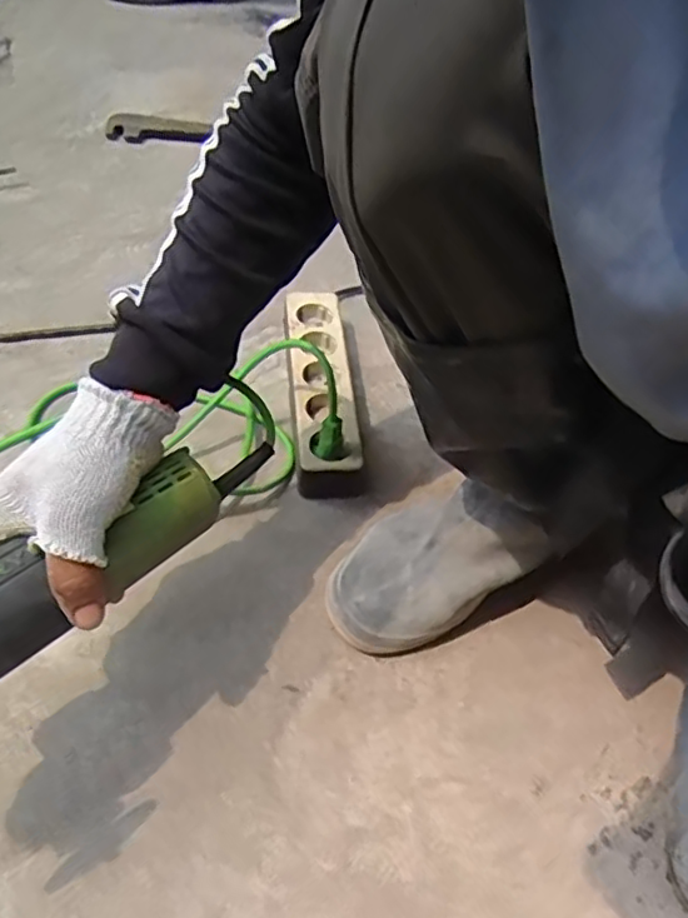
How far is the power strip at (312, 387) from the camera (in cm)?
71.5
